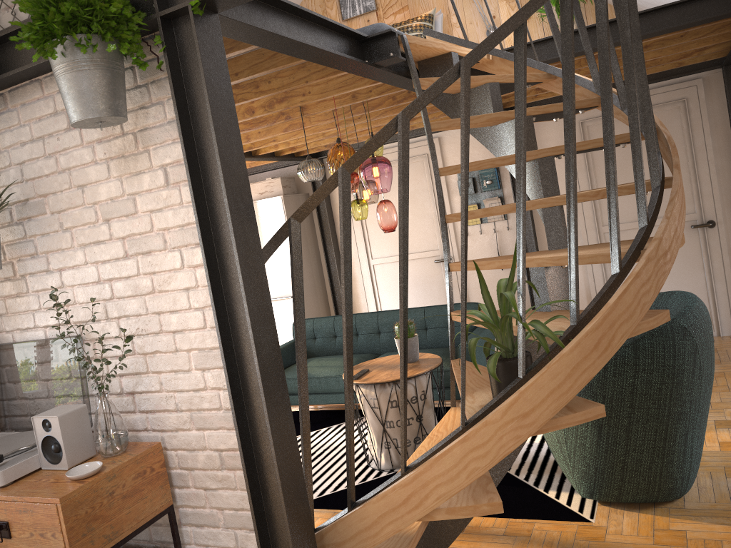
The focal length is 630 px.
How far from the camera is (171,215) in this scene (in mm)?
2157

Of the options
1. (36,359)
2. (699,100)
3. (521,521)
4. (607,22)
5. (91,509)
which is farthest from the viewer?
(699,100)

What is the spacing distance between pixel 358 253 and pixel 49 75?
499 centimetres

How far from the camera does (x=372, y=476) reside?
13.1 ft

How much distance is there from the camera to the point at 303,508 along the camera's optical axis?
2.07 metres

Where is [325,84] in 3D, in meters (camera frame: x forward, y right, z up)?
(3.82, -0.24, 0.98)

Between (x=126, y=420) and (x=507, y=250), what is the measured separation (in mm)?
4753

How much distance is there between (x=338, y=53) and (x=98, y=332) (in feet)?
4.99

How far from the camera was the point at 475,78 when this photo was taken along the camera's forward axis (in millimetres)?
3298

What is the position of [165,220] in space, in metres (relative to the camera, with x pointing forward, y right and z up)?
(2.17, -0.69, 0.09)

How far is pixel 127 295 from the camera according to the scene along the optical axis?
90.1 inches

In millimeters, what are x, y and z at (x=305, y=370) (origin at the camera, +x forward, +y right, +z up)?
(2251, -212, -440)

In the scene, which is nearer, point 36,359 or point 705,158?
point 36,359

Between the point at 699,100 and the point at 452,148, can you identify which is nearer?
the point at 699,100

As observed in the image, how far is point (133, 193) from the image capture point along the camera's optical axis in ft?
7.28

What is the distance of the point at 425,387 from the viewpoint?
396 centimetres

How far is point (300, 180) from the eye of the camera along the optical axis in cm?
737

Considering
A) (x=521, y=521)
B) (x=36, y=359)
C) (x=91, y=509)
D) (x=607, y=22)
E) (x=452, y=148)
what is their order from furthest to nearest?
(x=452, y=148) > (x=521, y=521) > (x=36, y=359) > (x=607, y=22) > (x=91, y=509)

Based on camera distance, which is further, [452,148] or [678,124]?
[452,148]

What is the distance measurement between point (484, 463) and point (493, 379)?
0.32 metres

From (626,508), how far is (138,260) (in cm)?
256

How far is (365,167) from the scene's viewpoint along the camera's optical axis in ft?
13.7

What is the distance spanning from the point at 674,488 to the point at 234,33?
282 centimetres
